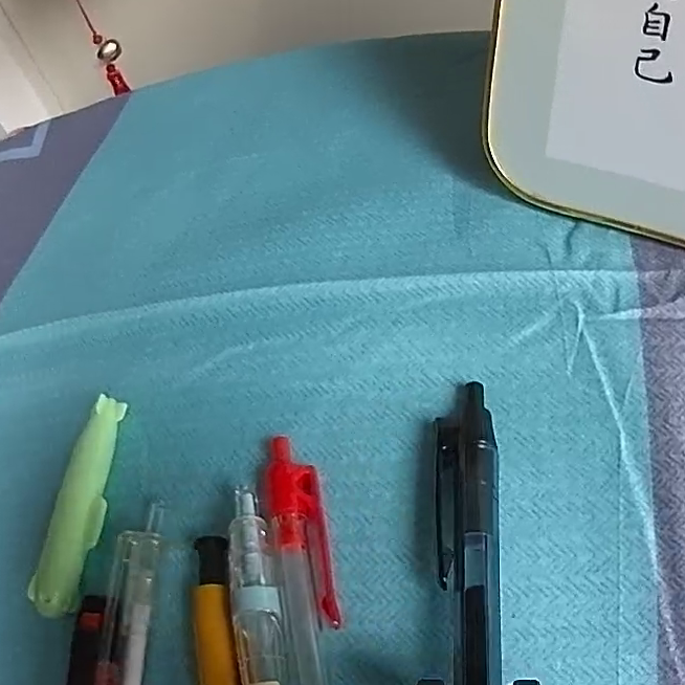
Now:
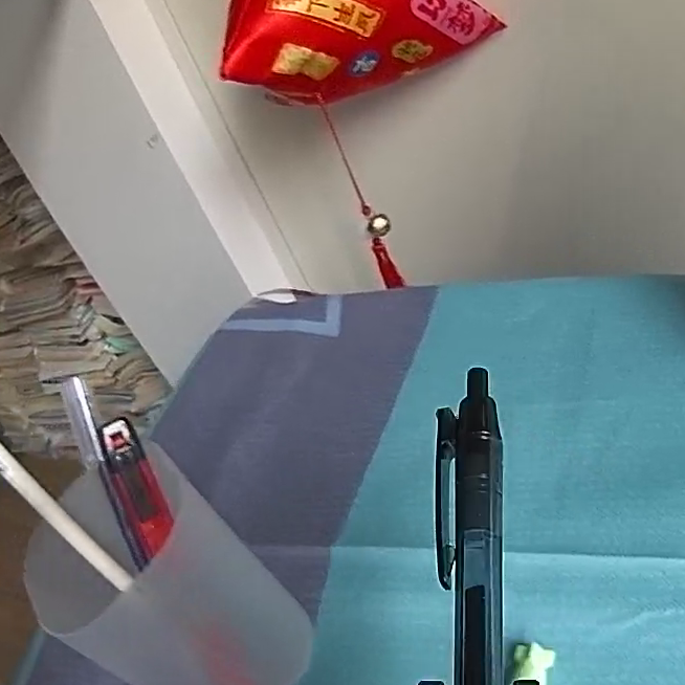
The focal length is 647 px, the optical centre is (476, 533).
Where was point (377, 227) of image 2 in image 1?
[107, 53]
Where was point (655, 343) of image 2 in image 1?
[320, 97]
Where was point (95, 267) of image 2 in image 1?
out of view
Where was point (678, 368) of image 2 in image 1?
[335, 114]
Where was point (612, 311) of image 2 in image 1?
[287, 78]
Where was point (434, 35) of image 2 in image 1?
out of view
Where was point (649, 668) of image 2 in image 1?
[224, 410]
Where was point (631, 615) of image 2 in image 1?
[214, 355]
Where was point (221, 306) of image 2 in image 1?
out of view
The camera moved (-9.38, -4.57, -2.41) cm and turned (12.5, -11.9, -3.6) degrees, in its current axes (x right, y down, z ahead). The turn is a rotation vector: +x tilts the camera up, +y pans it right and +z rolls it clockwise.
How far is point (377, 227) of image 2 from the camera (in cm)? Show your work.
In image 1: (107, 53)
Lens distortion: too large to triangulate
Depth ≈ 45.1 cm
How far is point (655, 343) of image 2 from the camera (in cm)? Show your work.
In image 1: (320, 97)
Lens distortion: too large to triangulate
Depth ≈ 30.2 cm
